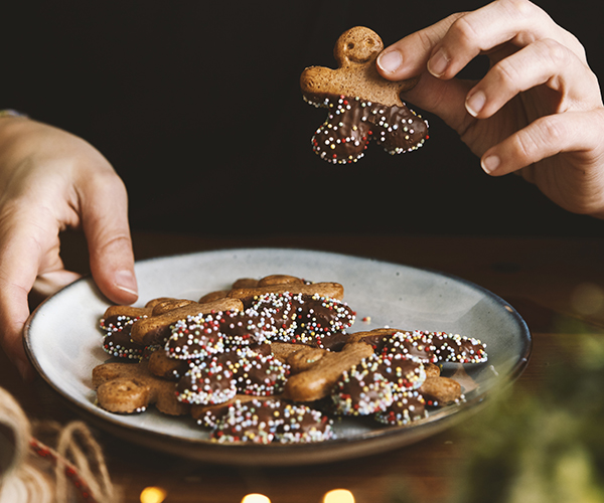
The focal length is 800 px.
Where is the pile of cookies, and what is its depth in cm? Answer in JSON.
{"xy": [274, 362], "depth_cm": 37.2}
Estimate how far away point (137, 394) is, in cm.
35.6
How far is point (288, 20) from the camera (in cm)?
62.0
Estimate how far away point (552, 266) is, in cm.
55.4
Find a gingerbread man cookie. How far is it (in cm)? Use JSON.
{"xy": [360, 103], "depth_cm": 42.4}
